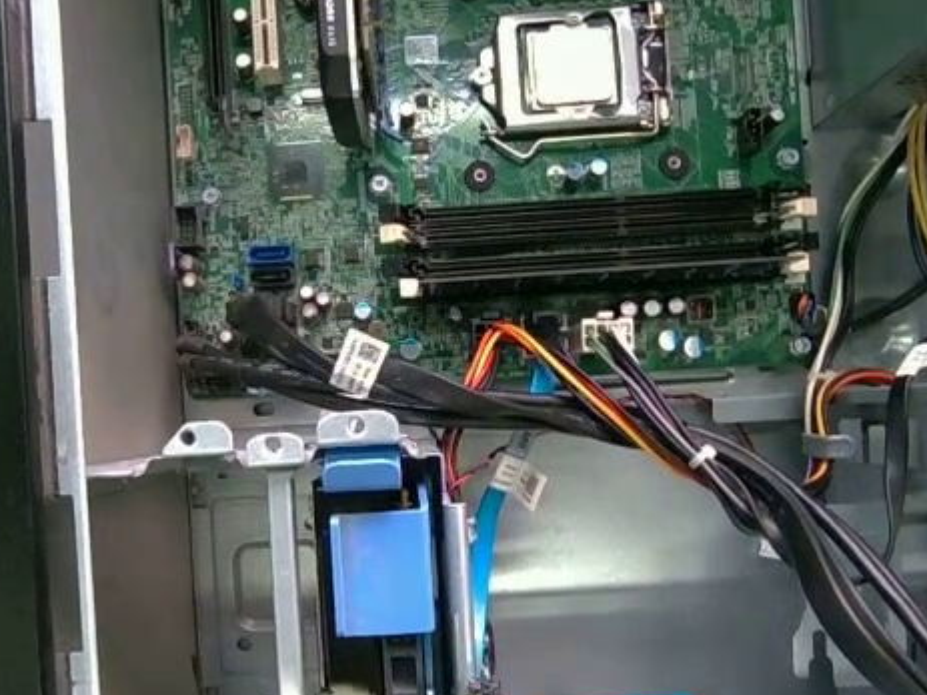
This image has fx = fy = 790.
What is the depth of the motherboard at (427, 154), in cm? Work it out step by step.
Actual span ≈ 24.4 cm
Endpoints: (171, 154), (801, 154)
Span in the image = 801 - 171 = 630 px
Depth = focal length × actual span / span in the image = 790 × 24.4 / 630 = 30.6 cm
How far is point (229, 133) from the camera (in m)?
0.310
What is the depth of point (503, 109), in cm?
30.4
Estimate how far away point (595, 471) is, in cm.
32.4
